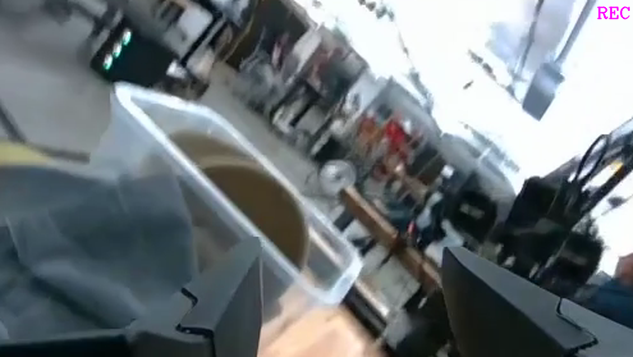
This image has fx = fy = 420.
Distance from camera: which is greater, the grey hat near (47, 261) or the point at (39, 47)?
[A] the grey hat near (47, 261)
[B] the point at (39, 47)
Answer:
[B]
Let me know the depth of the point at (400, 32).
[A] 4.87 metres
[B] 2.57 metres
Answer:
[A]
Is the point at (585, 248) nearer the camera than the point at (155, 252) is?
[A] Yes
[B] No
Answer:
[B]
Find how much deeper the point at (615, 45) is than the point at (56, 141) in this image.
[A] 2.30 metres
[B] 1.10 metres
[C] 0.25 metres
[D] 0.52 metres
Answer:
[B]
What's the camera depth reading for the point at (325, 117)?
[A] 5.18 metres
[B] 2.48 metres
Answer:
[A]
